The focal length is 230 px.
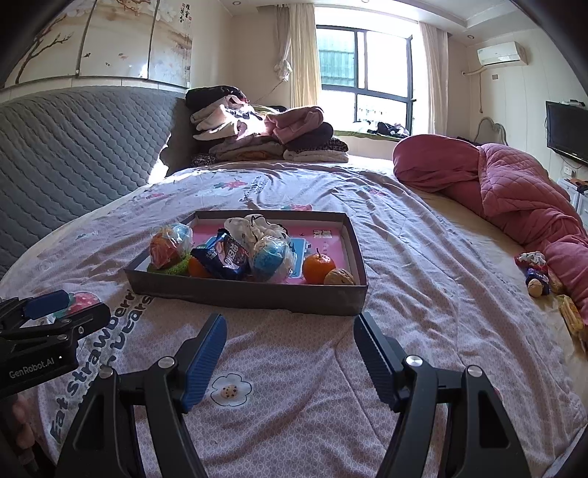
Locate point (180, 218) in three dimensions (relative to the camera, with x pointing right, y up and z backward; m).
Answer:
(-0.248, 0.086, -0.457)

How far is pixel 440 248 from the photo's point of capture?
330 millimetres

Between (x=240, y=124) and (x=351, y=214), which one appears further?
(x=240, y=124)

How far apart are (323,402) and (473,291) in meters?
0.249

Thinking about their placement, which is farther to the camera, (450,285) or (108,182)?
(108,182)

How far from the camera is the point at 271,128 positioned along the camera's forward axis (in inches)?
48.48

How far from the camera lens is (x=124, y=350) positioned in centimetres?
16.6

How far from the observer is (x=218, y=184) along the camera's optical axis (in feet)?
2.276

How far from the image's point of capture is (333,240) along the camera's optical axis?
36.2 centimetres

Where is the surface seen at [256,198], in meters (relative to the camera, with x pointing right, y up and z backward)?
(-0.092, 0.154, -0.572)

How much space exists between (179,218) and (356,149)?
2.708 m

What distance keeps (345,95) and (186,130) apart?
8.873ft

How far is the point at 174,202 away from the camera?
0.564m

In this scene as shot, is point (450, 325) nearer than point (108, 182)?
Yes

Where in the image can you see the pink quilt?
(515, 191)

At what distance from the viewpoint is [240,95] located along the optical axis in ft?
4.000

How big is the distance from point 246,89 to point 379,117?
2031 millimetres

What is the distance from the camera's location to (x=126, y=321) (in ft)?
0.648
